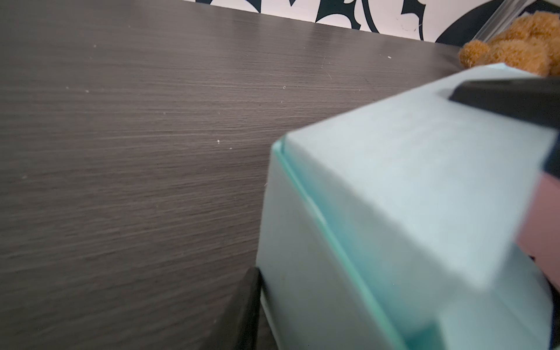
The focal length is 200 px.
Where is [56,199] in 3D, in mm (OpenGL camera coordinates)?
(-139, -19, -118)

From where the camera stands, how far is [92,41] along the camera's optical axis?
0.210m

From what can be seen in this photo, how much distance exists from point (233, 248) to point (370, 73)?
31.4 cm

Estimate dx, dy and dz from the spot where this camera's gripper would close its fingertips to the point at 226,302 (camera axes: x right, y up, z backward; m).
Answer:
(-0.033, -0.019, -0.014)

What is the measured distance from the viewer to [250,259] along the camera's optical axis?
12.3 centimetres

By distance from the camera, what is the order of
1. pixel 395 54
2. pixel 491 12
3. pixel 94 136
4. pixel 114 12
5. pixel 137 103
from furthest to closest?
pixel 491 12 > pixel 395 54 > pixel 114 12 > pixel 137 103 > pixel 94 136

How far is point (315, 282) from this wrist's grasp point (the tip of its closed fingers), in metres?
0.054

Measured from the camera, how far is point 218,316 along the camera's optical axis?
0.104 meters

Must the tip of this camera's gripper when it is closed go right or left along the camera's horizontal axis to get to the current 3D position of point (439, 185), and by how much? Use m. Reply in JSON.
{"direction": "right", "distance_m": 0.030}

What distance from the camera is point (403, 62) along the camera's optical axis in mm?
376

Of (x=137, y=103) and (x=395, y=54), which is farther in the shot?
(x=395, y=54)

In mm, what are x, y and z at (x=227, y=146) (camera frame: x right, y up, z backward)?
(-52, 16, -169)

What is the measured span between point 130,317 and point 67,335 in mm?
23

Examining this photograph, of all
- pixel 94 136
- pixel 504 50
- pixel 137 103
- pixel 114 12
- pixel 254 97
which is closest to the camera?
pixel 94 136

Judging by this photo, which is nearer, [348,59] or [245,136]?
[245,136]

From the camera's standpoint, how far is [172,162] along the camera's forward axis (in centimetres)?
14.9

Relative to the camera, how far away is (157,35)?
245mm

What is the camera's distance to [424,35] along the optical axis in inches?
21.03

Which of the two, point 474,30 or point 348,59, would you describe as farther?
point 474,30

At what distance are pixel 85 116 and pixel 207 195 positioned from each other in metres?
0.119

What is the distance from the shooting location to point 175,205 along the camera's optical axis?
0.131 m

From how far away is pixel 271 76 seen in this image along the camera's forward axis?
24.7 centimetres

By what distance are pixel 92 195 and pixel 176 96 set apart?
10.6 cm

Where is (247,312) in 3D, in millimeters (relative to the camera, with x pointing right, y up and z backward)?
(-13, -46, -67)

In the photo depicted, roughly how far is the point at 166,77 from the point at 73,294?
181mm

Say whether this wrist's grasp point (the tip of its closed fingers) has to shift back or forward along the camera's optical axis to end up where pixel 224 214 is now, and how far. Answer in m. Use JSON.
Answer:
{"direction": "forward", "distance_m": 0.041}

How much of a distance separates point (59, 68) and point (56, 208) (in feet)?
0.463
